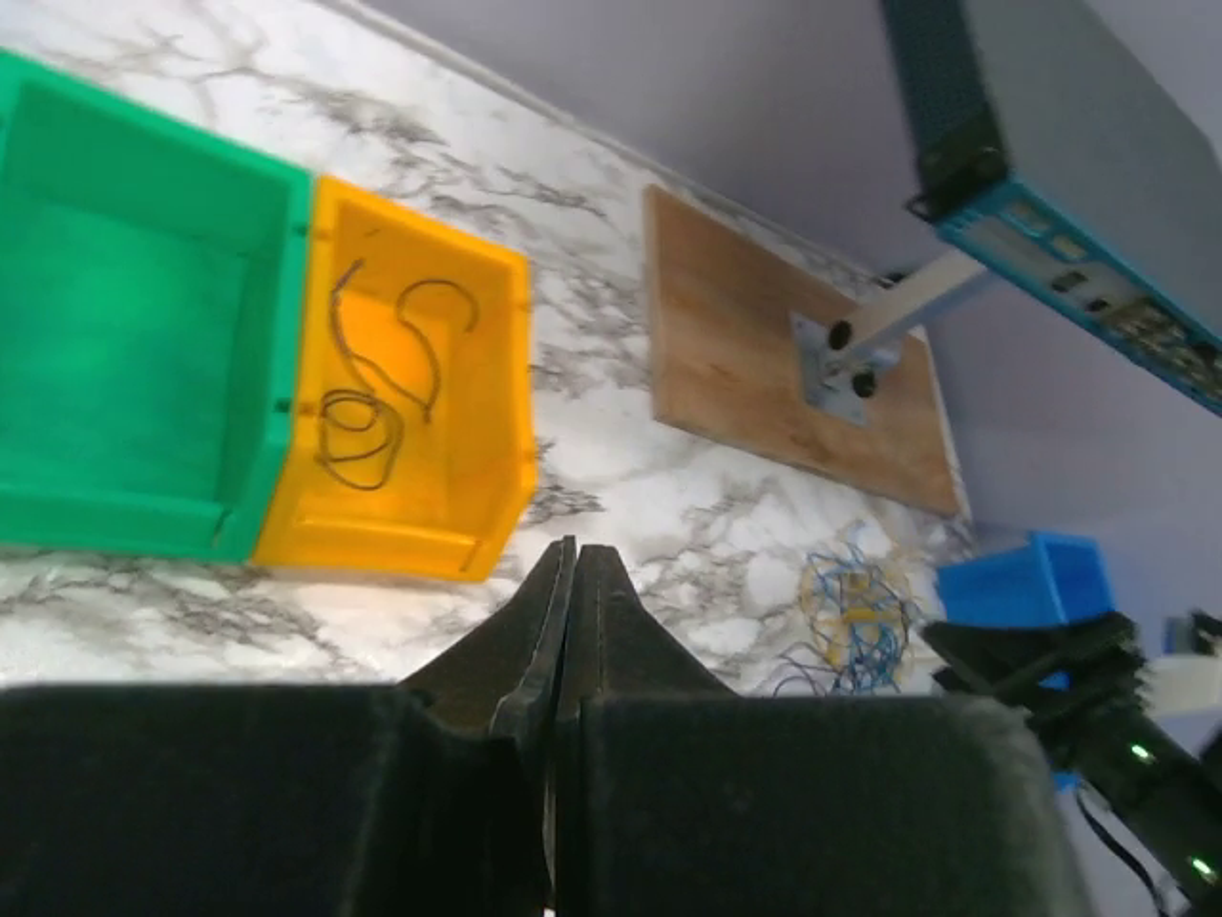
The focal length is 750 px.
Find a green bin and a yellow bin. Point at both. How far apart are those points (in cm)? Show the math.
Green bin: at (155, 239), depth ≈ 37.2 cm
Yellow bin: at (409, 469), depth ≈ 42.4 cm
Offset in the image plane ≈ 16.2 cm
Depth offset = 42.4 - 37.2 = 5.2 cm
Distance = √(offset in the image plane² + depth offset²) = √(16.2² + 5.2²) = 17.0 cm
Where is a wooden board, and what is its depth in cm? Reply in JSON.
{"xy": [722, 295], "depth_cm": 65.6}
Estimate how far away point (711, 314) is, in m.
0.637
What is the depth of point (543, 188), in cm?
57.3
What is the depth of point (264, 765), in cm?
3.2
